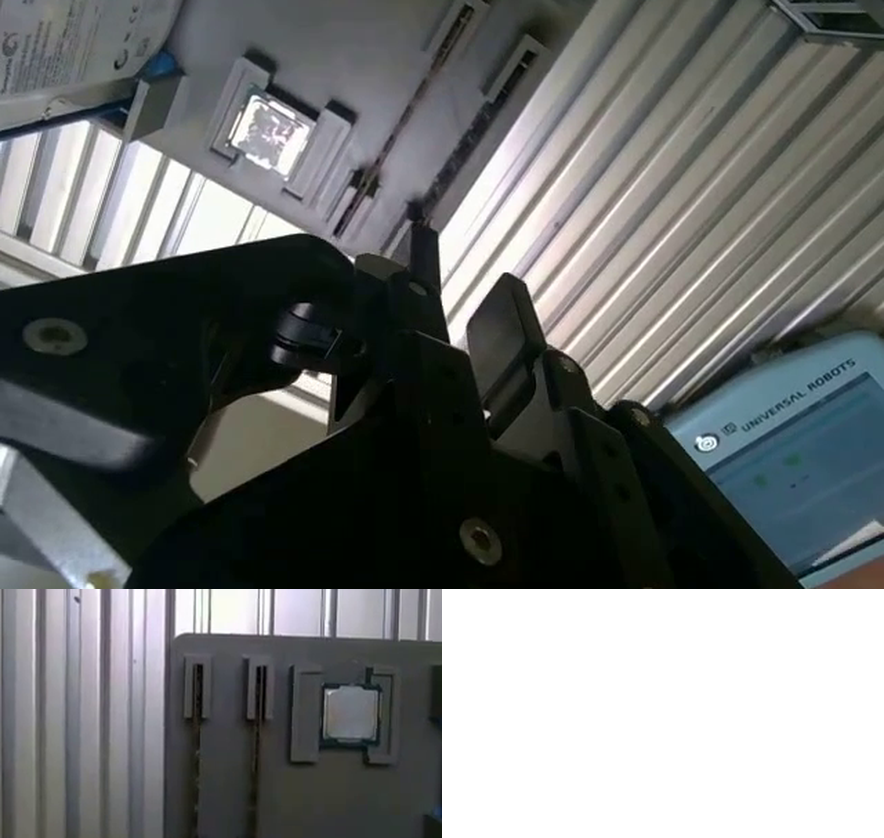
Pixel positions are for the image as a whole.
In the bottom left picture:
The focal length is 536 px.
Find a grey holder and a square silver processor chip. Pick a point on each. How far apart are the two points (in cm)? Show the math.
Grey holder: pixel (301, 829), depth ~ 32.8 cm
Square silver processor chip: pixel (352, 711), depth ~ 31.3 cm
Offset across the image ~ 7.7 cm
Depth offset = 32.8 - 31.3 = 1.5 cm
Distance = sqrt(offset across the image**2 + depth offset**2) = sqrt(7.7**2 + 1.5**2) = 7.8 cm
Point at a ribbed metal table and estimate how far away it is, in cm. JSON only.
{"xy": [5, 721], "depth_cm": 32.9}
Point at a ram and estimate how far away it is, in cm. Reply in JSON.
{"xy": [199, 787], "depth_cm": 32.5}
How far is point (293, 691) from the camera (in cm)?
31.3
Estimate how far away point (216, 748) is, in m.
0.323
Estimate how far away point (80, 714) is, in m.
0.329
